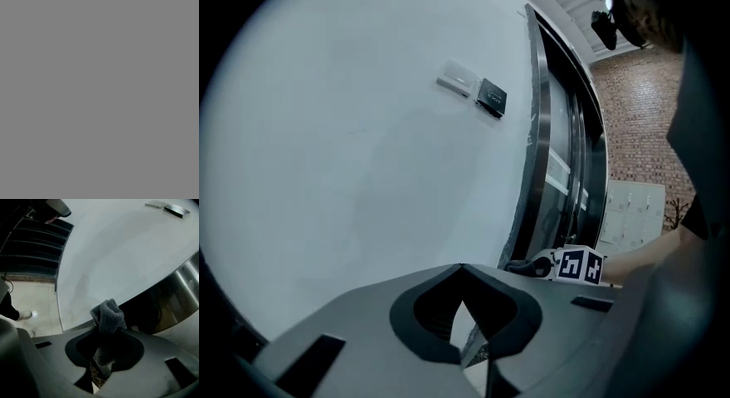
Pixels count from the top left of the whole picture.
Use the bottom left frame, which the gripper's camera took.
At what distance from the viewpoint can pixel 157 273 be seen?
8.0cm

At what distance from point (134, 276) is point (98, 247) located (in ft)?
0.638

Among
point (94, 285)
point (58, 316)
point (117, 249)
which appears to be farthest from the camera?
point (58, 316)

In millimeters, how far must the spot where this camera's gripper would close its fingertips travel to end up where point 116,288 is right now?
99

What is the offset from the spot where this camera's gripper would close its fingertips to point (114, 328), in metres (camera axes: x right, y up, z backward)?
(0.016, 0.006, 0.032)

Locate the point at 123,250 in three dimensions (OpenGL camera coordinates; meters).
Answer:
(0.065, 0.133, -0.127)

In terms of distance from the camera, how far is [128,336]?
2.36 inches

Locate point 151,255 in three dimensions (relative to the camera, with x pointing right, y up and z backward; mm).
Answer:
(114, 96, -81)

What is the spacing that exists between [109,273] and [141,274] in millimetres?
94

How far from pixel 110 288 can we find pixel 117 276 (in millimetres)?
42

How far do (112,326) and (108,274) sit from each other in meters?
0.146

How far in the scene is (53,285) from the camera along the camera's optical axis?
0.916 meters

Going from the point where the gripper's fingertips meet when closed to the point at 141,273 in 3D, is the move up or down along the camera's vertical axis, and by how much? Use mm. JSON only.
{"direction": "up", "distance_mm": 105}

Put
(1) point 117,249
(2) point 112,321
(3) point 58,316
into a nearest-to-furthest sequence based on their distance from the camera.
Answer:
(2) point 112,321 < (1) point 117,249 < (3) point 58,316

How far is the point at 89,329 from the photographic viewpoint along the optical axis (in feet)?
0.275

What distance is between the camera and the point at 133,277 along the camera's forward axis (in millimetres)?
119

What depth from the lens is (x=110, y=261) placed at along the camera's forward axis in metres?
0.160

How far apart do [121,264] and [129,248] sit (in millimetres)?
53

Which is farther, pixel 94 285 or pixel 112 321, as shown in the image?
pixel 94 285

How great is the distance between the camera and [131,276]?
0.401 feet

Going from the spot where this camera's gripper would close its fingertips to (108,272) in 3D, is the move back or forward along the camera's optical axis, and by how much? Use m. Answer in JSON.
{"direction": "forward", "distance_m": 0.061}

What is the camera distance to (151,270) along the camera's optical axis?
0.289ft

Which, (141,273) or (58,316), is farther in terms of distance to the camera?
(58,316)

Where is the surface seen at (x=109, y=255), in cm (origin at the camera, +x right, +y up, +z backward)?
(3.1, 13.9, -16.1)

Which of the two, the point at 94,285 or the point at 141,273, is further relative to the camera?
the point at 94,285

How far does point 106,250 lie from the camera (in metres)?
0.168

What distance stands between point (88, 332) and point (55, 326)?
0.941m
